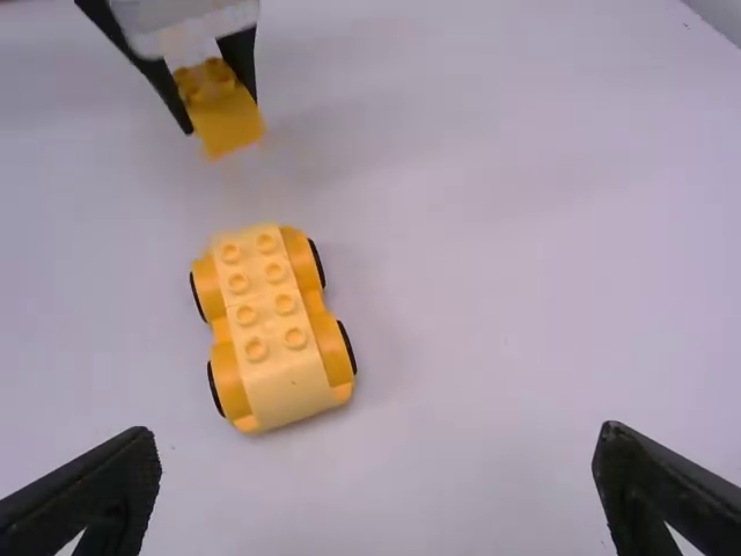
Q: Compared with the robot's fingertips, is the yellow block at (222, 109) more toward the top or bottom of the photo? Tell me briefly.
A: The yellow block at (222, 109) is closer to the top edge than the robot's fingertips.
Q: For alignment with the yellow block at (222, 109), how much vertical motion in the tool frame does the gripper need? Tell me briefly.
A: Approximately 2.1 in up.
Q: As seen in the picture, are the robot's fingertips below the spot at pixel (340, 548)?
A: No.
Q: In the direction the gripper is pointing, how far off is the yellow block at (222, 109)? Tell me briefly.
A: Close to 6.3 in.
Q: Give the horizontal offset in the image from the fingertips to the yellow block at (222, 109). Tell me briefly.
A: Estimate: 2.9 in left.
